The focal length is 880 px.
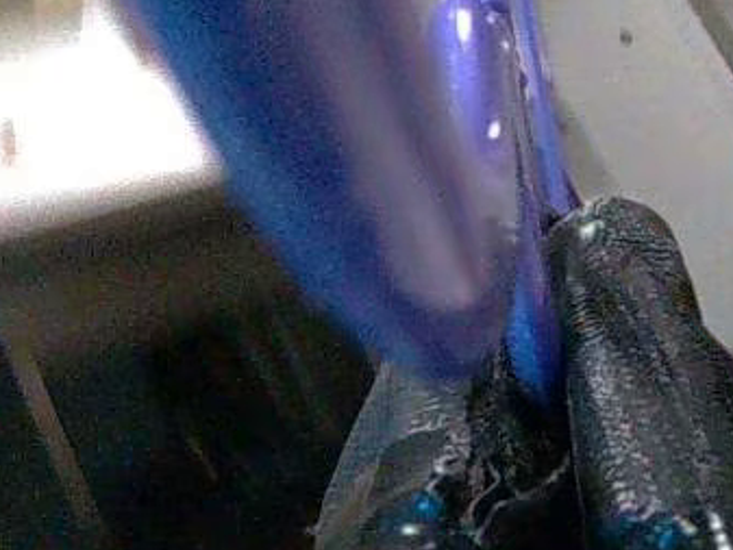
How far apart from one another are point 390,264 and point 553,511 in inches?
0.88

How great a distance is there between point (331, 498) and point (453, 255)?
2.1 centimetres

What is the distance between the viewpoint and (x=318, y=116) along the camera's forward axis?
61 millimetres

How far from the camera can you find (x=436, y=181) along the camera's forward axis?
0.065 m

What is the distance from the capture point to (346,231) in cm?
6.5

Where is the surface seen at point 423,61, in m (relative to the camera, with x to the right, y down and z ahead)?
(0.004, -0.016, 0.065)

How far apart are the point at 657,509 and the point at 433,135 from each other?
1.19 inches

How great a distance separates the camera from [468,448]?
0.065 metres

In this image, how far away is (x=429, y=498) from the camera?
2.49 inches

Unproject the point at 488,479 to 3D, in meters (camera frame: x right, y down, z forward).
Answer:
(0.009, 0.015, 0.065)

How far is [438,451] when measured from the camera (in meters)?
0.065

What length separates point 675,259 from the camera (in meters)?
0.080

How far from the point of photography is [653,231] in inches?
3.21

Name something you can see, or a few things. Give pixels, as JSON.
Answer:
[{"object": "blue hanger", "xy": [503, 166]}]

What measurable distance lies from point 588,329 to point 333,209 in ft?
0.074
